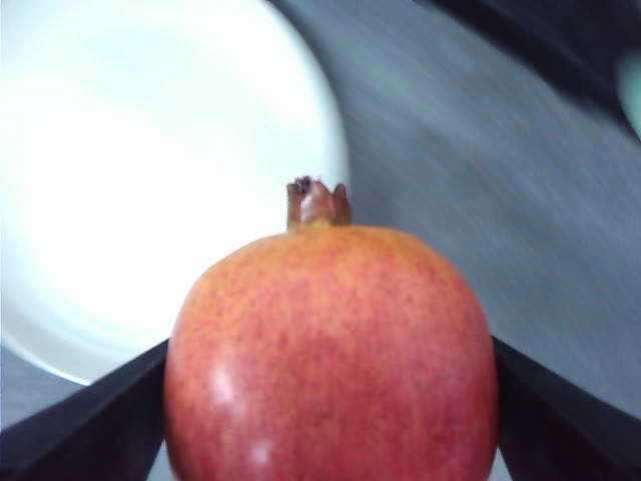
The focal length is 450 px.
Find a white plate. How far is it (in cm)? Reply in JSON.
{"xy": [161, 119], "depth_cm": 23.0}
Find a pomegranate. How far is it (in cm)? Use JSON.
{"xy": [331, 358], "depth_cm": 8.2}
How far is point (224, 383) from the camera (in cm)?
8.3
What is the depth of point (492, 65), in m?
0.213
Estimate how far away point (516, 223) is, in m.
0.213
